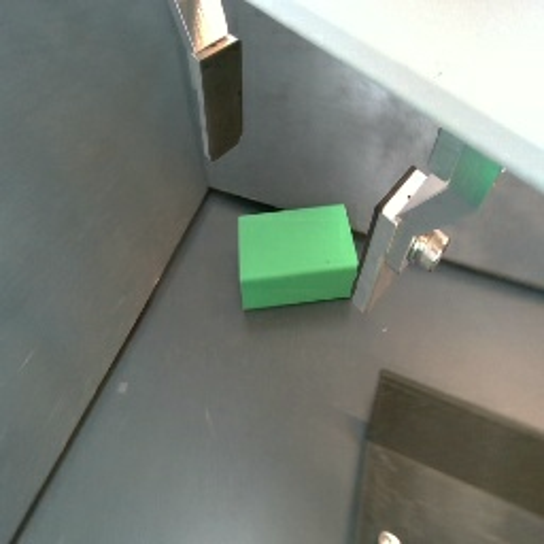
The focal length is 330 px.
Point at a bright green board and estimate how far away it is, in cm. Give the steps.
Location: (298, 256)
Opposite edges: (240, 263), (354, 250)
Size in pixels = sqrt((354 - 240)^2 + (263 - 250)^2) = 115 px
Real size: about 9.8 cm
Depth = focal length * real size / size in pixels = 330 * 9.8 / 115 = 28.1 cm
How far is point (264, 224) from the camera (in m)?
0.306
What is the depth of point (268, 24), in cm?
34.2
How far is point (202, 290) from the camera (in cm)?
31.8
